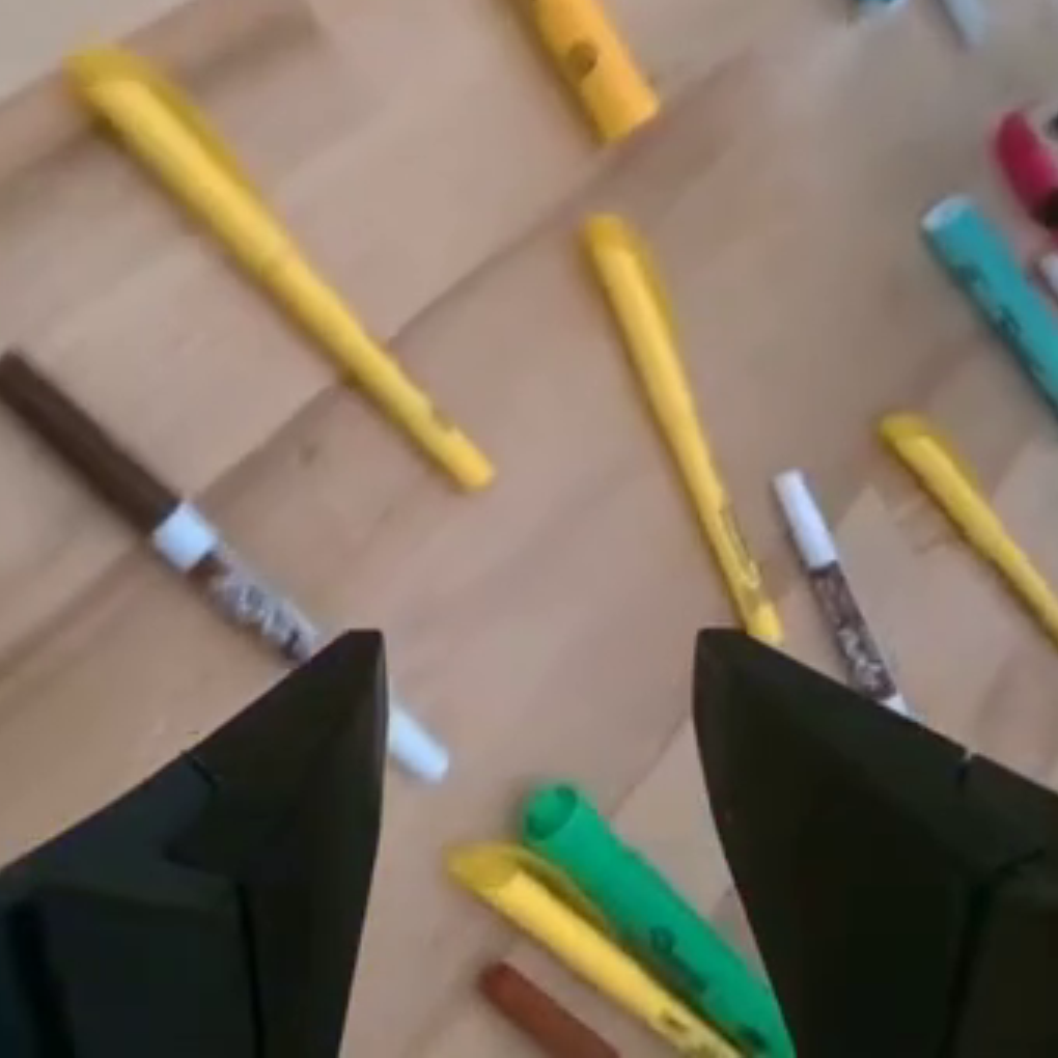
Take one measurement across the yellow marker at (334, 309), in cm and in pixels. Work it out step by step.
Physical size ~ 13.5 cm
Edge pixels: (92, 52), (490, 476)
Apparent size = sqrt((490 - 92)**2 + (476 - 52)**2) = 582 px
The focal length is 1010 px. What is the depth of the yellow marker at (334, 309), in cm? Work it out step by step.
Depth = focal length * physical size / apparent size = 1010 * 13.5 / 582 = 23.4 cm
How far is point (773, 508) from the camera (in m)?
0.318
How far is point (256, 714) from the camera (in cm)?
8.3
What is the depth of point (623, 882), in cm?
25.9
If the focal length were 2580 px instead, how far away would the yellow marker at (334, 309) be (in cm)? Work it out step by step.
Depth = focal length * physical size / apparent size = 2580 * 13.5 / 582 = 59.8 cm
